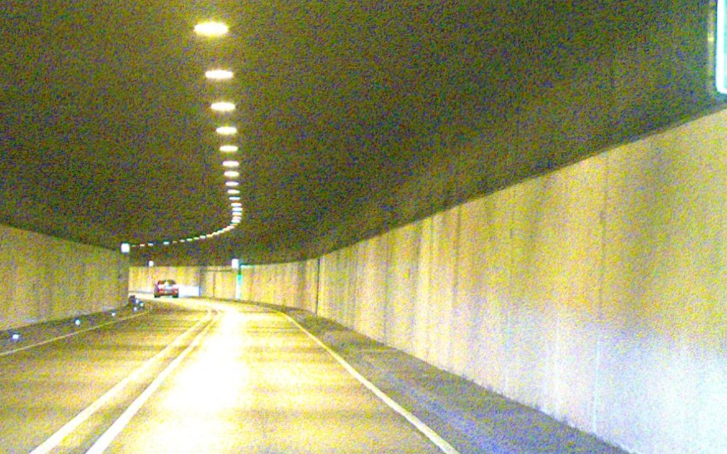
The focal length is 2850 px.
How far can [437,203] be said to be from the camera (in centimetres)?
5736

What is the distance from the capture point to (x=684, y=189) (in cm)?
2265

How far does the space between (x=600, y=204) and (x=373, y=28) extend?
29.1 feet

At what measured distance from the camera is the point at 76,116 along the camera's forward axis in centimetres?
5909

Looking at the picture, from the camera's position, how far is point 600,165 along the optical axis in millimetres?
28653

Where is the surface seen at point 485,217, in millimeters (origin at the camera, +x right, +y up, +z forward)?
(1879, 144, 44121)

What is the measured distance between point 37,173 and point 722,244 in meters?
54.7

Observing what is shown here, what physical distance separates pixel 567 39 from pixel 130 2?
17.6 feet

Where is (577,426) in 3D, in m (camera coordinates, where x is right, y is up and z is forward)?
(2.20, -2.04, 29.29)

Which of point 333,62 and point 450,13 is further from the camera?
point 333,62

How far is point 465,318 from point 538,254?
1244cm

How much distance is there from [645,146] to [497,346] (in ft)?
51.0

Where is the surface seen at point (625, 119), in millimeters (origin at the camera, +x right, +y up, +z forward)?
(2468, 1006, 27013)

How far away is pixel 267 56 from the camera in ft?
137

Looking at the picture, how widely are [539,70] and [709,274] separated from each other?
49.6 feet

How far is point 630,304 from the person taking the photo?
1006 inches

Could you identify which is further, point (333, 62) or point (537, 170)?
point (333, 62)

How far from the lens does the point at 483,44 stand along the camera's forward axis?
127ft

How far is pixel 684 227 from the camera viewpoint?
22.6 m

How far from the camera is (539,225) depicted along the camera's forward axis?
3507 centimetres
